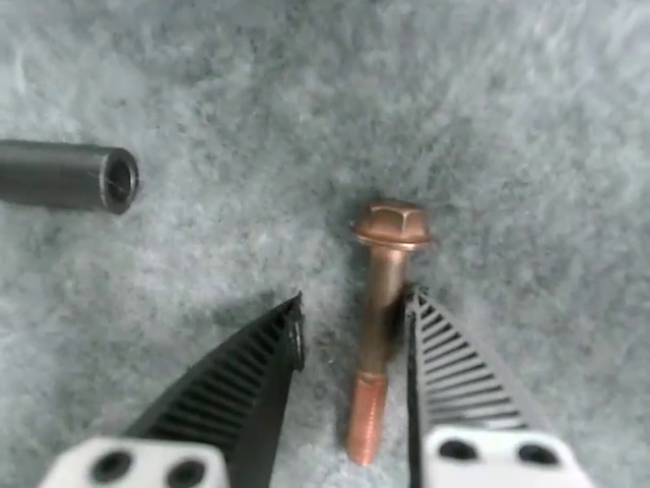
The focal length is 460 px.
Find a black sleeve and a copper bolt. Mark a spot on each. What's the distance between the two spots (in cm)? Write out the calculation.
Black sleeve: at (66, 175), depth ≈ 12.1 cm
Copper bolt: at (382, 304), depth ≈ 11.8 cm
Gap in the image plane ≈ 9.0 cm
Depth gap = 12.1 − 11.8 = 0.3 cm
Straight-line distance = √(gap in the image plane² + depth gap²) = √(9.0² + 0.3²) = 9.0 cm
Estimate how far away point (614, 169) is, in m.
0.11
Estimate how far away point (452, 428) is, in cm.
7.8
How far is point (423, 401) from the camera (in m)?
0.09
